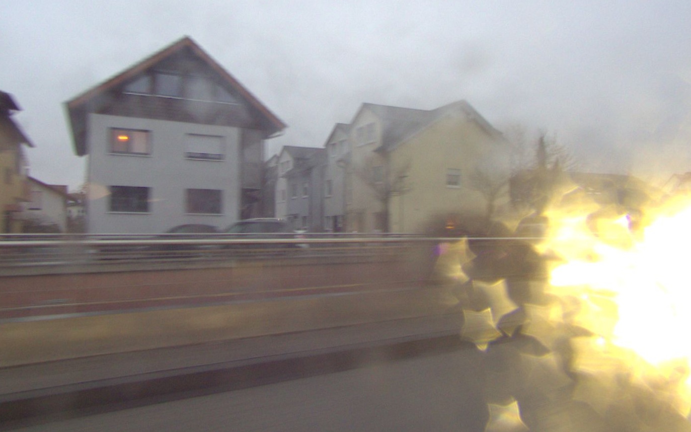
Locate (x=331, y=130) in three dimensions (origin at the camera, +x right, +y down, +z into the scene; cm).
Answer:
(-115, -661, 3986)

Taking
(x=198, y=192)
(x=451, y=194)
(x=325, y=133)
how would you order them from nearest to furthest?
(x=198, y=192), (x=451, y=194), (x=325, y=133)

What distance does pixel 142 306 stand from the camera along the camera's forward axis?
12.6 metres

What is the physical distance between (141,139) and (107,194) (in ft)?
10.1

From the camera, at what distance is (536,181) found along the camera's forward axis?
40575 millimetres

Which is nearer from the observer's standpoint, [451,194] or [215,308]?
[215,308]

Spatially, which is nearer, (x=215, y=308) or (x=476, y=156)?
(x=215, y=308)

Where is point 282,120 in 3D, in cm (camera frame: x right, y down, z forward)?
(-342, -493, 2646)

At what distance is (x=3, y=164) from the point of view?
25.0 meters

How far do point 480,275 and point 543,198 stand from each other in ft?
116

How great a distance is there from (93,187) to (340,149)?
66.9 feet

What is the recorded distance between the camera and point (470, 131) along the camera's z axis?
34.3 m

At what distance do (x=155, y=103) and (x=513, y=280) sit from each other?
20806 millimetres

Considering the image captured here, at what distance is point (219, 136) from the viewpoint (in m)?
25.6

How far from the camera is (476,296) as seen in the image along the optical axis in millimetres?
7535

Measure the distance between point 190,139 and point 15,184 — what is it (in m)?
13.7

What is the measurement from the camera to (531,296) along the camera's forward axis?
8.24 m

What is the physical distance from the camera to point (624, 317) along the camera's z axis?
5.90 m

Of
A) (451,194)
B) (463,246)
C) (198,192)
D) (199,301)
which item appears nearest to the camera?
(463,246)

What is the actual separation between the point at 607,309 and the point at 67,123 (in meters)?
28.3

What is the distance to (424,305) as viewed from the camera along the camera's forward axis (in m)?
6.87

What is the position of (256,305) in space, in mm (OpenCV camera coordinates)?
(-2657, 2553, 14490)

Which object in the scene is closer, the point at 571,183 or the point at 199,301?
the point at 199,301
